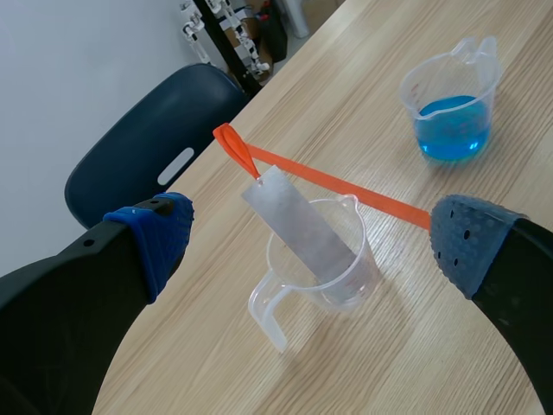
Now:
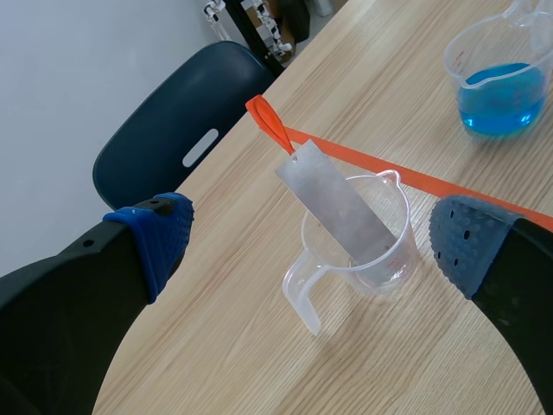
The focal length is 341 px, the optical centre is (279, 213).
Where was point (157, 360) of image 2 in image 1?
[126, 381]
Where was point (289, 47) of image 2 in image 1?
[267, 67]
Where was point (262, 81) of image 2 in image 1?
[236, 102]
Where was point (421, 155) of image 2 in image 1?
[383, 178]
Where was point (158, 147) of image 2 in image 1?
[133, 165]
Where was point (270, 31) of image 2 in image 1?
[248, 51]
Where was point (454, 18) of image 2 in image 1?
[413, 50]
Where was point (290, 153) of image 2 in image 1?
[256, 178]
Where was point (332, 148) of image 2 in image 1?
[301, 169]
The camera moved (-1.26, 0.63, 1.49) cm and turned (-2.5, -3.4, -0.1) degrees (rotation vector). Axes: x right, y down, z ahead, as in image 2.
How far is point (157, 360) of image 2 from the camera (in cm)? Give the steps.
In image 1: (126, 381)
Lens distortion: small
With the camera's turn undone = (126, 381) rotated by (2.5, 3.4, 0.1) degrees = (152, 359)
Disparity in x = 152 − 157 = -5 px, too small to triangulate
Estimated depth ≈ 41.2 cm
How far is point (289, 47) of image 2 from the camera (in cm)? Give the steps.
In image 1: (267, 67)
Lens distortion: small
With the camera's turn undone = (267, 67) rotated by (2.5, 3.4, 0.1) degrees = (287, 49)
Disparity in x = 287 − 289 = -2 px, too small to triangulate
Estimated depth ≈ 200.3 cm
